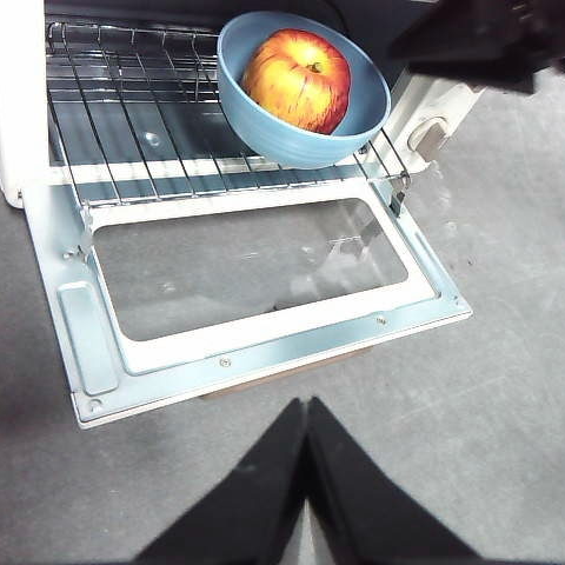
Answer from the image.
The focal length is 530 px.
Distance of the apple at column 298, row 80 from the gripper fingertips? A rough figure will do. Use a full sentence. Measured from the fingertips, the apple at column 298, row 80 is 26 centimetres away.
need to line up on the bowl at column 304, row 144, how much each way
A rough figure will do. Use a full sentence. Depth aside, aligning with the bowl at column 304, row 144 needs a move of 0 centimetres left and 4 centimetres up.
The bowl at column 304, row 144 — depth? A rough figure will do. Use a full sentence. The image puts the bowl at column 304, row 144 at a depth of 33 centimetres.
